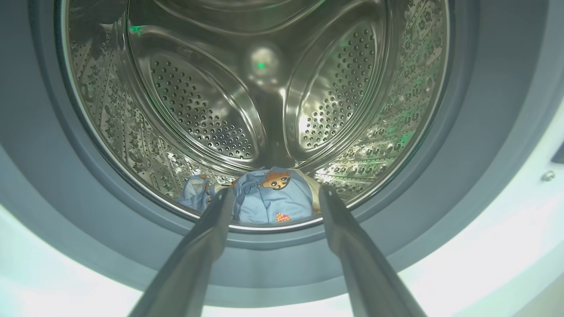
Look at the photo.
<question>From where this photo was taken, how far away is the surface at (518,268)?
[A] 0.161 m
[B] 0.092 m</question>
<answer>A</answer>
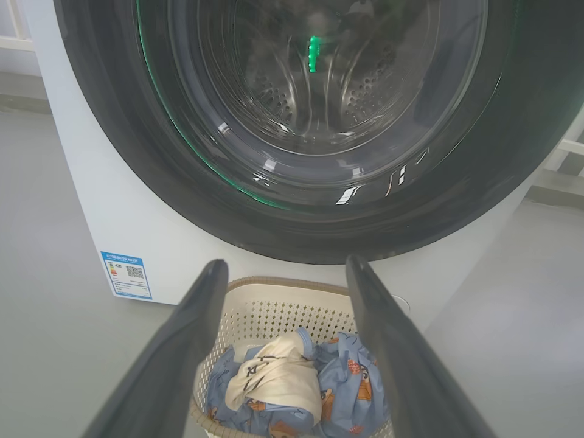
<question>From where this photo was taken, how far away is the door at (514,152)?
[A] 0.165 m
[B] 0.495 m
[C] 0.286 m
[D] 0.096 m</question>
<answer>C</answer>
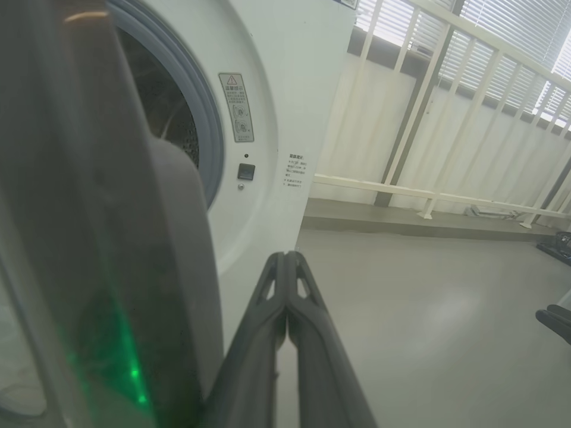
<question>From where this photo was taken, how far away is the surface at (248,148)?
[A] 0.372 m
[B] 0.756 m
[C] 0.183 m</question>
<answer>A</answer>
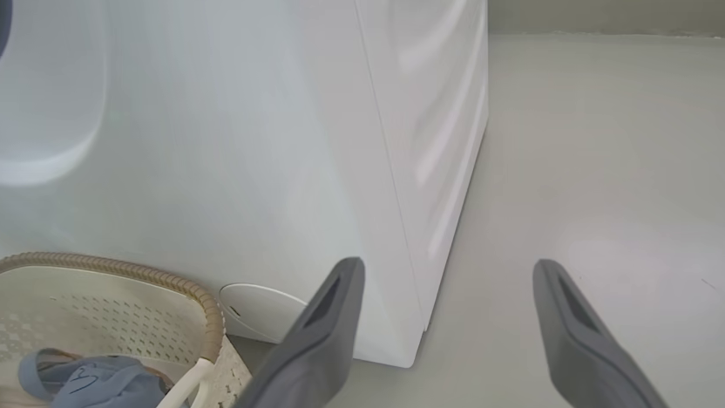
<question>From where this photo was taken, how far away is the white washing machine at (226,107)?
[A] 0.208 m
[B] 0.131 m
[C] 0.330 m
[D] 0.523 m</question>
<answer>A</answer>
